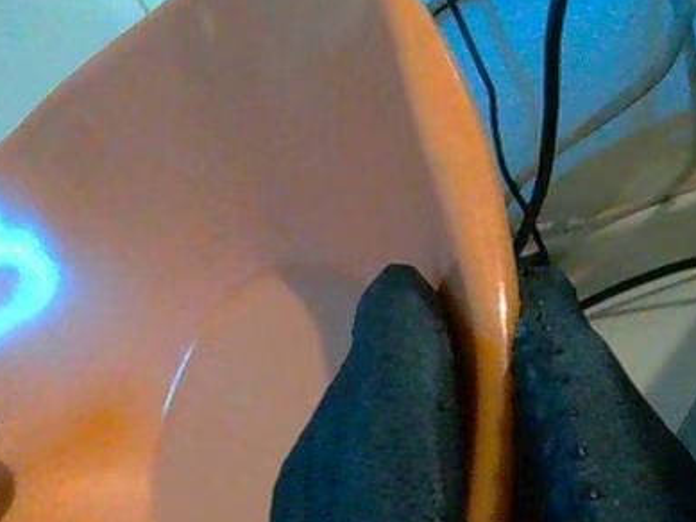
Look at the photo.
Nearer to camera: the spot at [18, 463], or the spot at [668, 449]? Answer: The spot at [668, 449] is closer to the camera.
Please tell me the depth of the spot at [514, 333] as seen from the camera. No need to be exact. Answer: The depth is 8 cm.
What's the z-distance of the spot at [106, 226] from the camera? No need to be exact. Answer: It's about 22 cm away.
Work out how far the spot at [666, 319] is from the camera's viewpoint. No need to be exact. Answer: Roughly 34 cm from the viewpoint.
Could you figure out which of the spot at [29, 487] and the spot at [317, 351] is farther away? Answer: I think the spot at [29, 487].
